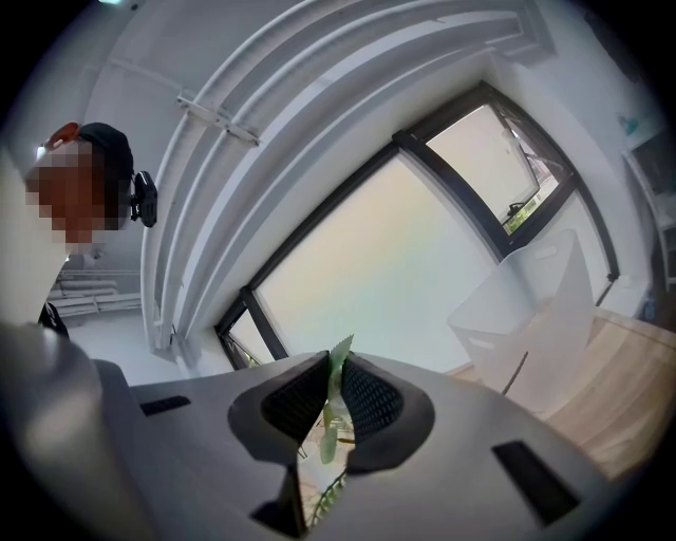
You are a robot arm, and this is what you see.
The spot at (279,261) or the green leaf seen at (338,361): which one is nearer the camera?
the green leaf seen at (338,361)
